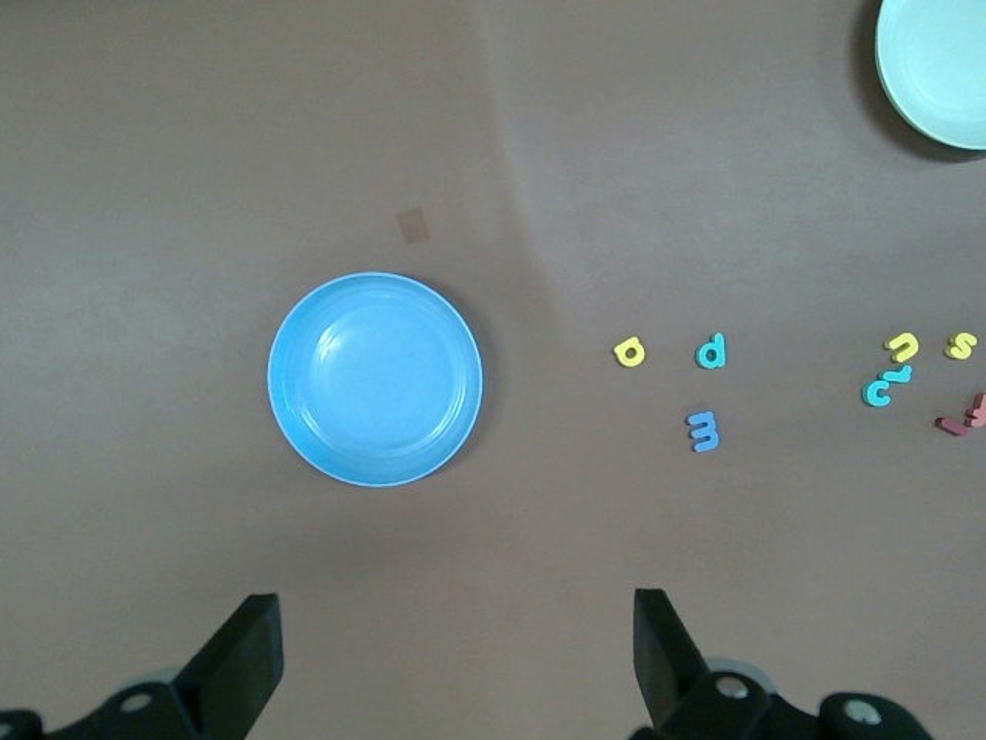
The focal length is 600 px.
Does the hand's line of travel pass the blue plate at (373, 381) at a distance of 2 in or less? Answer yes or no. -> No
